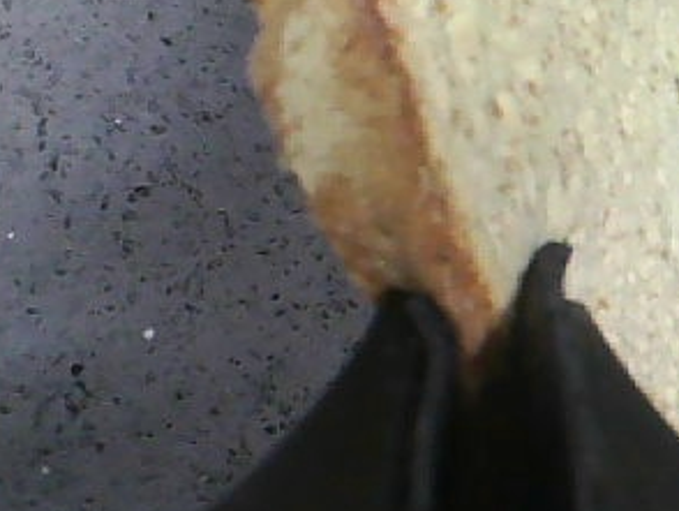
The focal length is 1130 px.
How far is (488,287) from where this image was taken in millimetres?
117

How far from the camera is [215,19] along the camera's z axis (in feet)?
0.939

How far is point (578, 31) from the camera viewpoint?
140 mm

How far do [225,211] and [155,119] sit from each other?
0.091 ft

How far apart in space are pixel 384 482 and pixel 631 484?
18 mm

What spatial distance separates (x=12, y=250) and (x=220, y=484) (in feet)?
0.226

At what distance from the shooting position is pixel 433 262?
4.54 inches

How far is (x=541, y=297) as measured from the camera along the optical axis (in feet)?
0.380

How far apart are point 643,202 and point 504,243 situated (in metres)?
0.038

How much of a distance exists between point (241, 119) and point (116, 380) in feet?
0.221

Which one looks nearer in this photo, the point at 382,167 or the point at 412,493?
the point at 412,493

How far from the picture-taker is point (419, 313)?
4.50 inches

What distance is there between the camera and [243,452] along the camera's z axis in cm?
26.7

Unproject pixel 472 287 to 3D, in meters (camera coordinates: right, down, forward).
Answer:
(0.013, 0.003, 0.116)

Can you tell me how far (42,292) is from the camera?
264 mm

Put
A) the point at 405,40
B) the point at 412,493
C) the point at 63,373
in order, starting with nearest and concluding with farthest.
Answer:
1. the point at 412,493
2. the point at 405,40
3. the point at 63,373

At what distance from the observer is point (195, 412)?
0.874 ft

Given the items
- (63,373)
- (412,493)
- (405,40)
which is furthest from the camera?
(63,373)

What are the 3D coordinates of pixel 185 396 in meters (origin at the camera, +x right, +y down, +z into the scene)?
(-0.034, 0.031, 0.267)

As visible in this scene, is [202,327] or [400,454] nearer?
[400,454]

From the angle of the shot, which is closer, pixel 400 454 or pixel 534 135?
pixel 400 454

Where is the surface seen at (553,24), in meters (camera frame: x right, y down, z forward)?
(0.026, -0.028, 0.135)

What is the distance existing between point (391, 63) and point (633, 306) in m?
0.054
